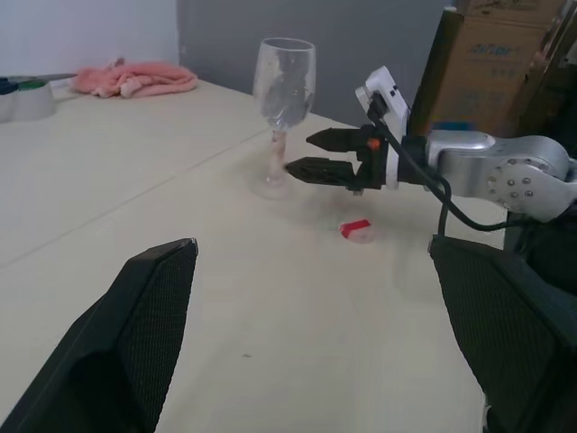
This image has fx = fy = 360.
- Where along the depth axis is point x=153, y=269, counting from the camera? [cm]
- 7.5 centimeters.
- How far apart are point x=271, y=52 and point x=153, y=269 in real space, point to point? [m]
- 0.319 meters.
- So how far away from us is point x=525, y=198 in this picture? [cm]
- 30.2 centimeters.
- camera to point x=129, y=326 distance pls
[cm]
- 6.2 centimeters.
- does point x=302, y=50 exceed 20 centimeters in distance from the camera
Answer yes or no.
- Yes.
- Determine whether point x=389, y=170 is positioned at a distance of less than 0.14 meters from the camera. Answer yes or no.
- No.
